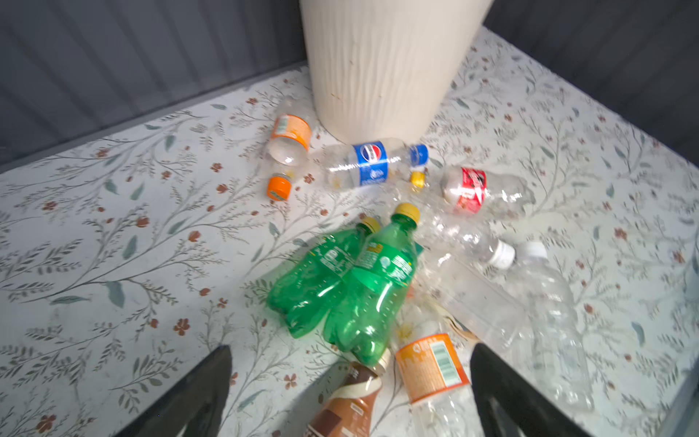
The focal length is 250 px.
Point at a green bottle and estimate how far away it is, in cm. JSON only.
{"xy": [304, 293], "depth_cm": 26.1}
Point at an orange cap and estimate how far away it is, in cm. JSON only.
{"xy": [280, 184], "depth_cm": 31.8}
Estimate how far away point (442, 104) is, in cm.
47.8
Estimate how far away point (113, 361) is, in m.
0.258
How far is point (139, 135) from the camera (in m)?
0.394
